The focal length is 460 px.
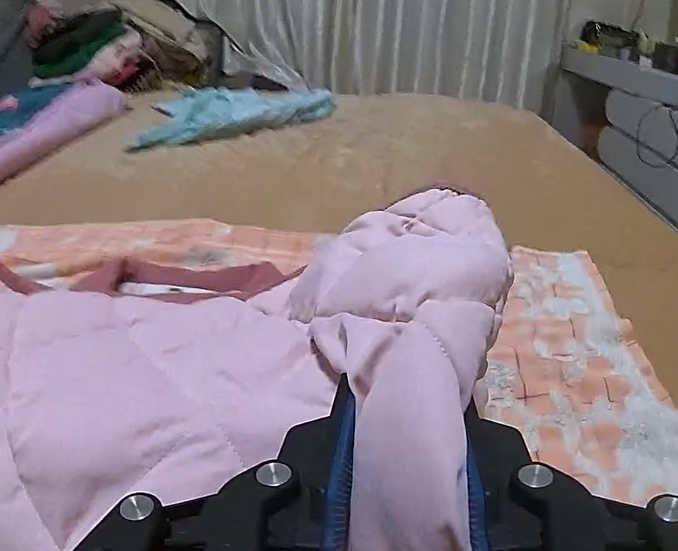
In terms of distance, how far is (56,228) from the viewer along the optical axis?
23.57 inches

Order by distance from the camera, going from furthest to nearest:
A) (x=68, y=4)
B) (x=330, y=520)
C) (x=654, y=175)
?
1. (x=68, y=4)
2. (x=654, y=175)
3. (x=330, y=520)

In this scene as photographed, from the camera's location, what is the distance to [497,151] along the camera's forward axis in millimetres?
909

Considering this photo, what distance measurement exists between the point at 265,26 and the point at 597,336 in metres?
2.478

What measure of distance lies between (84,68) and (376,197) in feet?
5.423

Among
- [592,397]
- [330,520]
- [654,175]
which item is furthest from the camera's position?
[654,175]

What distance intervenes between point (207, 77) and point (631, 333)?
7.795ft

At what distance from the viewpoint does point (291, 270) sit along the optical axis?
1.525 ft

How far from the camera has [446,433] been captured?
8.6 centimetres

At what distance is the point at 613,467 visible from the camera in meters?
0.254

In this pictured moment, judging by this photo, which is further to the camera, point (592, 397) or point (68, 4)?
point (68, 4)

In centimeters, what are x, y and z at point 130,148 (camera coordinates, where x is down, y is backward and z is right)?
(-28.5, -93.5, -48.5)

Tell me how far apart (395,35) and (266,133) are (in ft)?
5.429

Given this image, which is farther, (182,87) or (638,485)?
(182,87)

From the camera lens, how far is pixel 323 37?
2271 mm

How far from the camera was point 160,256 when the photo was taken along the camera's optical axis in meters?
0.504

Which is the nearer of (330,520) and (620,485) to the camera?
(330,520)

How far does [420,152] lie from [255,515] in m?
0.868

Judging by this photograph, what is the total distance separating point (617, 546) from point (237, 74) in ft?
8.542

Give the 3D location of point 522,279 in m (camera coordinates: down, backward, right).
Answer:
(0.004, -0.461, 0.197)

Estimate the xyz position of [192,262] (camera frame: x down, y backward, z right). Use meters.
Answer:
(-0.014, -0.483, -0.162)

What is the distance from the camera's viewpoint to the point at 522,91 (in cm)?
232.2

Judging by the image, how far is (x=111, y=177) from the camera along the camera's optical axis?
0.789m
